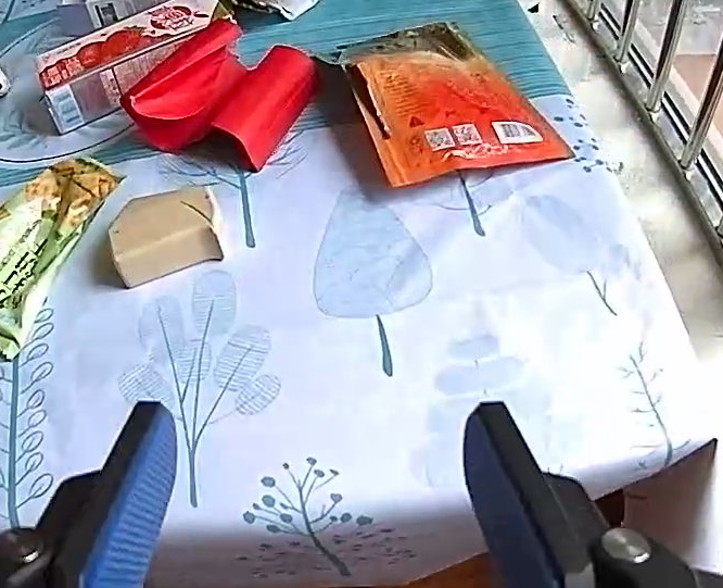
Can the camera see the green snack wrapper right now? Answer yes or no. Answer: yes
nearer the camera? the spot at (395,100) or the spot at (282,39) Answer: the spot at (395,100)
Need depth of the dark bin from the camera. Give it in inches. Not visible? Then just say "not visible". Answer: not visible
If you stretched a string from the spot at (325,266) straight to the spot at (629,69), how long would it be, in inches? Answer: 31.2 inches
